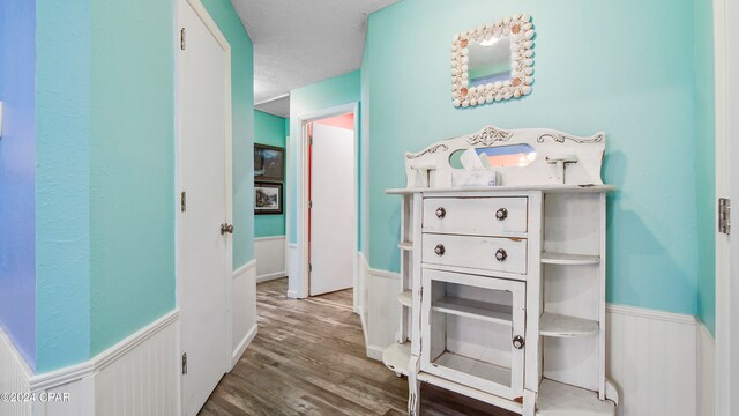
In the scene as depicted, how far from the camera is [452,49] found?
182 cm

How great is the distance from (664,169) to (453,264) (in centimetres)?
97

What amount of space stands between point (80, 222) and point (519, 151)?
5.80 feet

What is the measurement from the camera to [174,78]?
1422 mm

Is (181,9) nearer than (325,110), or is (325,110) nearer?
(181,9)

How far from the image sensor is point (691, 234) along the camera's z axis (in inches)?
50.6

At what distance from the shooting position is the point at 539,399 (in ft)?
4.46

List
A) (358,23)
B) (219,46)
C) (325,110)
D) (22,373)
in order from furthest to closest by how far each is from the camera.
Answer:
(325,110), (358,23), (219,46), (22,373)

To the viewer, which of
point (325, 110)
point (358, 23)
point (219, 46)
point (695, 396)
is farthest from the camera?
point (325, 110)

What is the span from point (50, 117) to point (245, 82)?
67.4 inches

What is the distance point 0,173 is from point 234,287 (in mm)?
1373

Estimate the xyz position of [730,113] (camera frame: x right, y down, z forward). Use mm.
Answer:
(965, -252, 842)

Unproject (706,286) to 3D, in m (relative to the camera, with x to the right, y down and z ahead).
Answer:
(1.22, 0.28, 1.15)

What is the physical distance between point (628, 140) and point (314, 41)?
2.29 metres

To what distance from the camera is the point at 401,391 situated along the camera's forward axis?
1841 mm

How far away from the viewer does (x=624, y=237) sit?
1415 mm

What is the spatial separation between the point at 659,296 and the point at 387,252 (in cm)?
138

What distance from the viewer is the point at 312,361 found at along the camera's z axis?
2.19 m

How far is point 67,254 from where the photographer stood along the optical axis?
90 centimetres

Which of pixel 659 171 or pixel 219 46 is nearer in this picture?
pixel 659 171

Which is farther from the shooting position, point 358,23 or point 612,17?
point 358,23

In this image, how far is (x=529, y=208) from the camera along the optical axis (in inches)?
51.3

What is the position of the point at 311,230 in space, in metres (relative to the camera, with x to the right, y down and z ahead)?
(-0.66, 0.26, 3.58)
